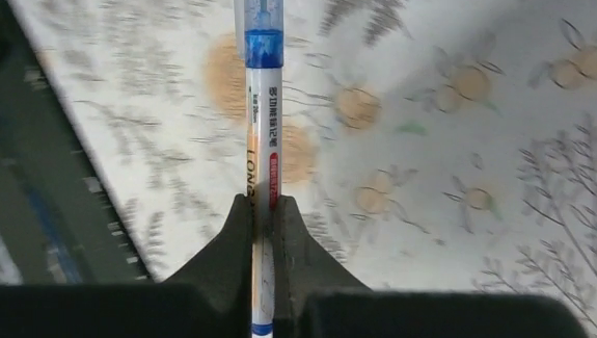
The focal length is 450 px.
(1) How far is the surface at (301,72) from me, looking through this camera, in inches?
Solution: 7.5 in
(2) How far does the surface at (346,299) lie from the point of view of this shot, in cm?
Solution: 3.4 cm
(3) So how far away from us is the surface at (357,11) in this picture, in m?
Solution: 0.175 m
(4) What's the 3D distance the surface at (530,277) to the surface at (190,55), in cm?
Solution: 17.2 cm
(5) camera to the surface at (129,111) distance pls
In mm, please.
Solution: 238 mm
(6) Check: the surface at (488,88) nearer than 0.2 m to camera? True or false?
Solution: true
